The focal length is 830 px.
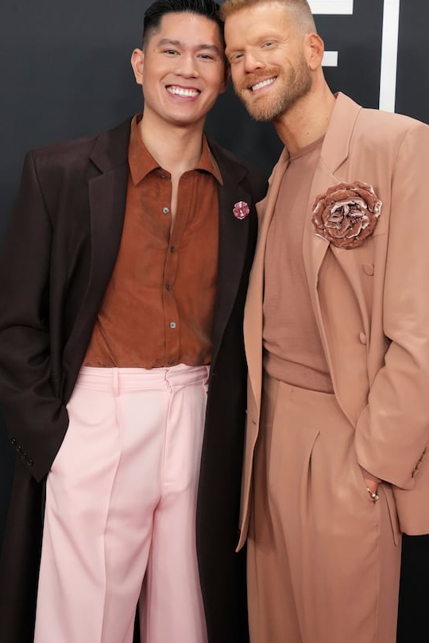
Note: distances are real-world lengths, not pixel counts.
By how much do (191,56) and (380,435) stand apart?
3.96 ft

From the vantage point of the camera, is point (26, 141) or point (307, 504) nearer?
point (307, 504)

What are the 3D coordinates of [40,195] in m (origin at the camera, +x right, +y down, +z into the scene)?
(-0.50, -0.36, 2.39)

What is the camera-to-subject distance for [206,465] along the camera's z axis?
7.88 feet

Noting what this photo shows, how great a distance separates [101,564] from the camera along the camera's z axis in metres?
2.35

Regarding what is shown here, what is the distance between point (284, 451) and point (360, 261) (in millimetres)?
576

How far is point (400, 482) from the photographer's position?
6.88 ft

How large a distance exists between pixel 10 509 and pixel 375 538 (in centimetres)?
111

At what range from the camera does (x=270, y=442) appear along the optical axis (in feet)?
7.89

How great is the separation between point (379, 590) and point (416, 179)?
1075mm

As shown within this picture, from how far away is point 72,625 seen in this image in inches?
92.5

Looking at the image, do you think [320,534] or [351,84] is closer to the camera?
[320,534]

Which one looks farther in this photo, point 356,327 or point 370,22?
point 370,22

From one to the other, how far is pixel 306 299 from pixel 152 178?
0.59m

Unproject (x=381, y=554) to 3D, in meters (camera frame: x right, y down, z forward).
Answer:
(0.44, 0.61, 2.17)

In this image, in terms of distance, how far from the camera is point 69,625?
2.35 meters

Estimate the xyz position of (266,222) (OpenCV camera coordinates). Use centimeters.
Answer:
(15, -29, 243)

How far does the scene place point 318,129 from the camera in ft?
7.87

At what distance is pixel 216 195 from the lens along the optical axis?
2535mm

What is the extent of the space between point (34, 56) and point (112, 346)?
110cm

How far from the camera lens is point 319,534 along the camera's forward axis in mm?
2191
